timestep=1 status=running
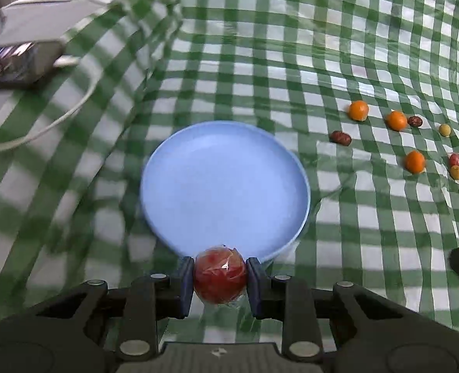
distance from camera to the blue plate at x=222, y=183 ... 36 centimetres.
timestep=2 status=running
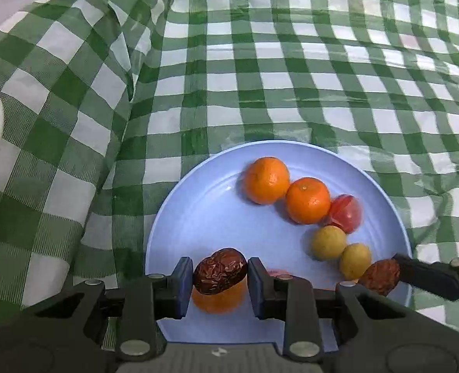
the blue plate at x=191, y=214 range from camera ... 22 centimetres.
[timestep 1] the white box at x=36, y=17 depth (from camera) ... 28 centimetres.
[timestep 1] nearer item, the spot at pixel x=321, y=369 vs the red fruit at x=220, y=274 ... The spot at pixel x=321, y=369.
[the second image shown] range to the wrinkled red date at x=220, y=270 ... 13 centimetres.
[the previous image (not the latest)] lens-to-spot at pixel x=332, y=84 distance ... 50 centimetres.
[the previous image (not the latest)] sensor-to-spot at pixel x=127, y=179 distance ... 34 centimetres.
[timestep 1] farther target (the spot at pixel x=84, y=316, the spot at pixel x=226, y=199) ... The spot at pixel x=226, y=199.
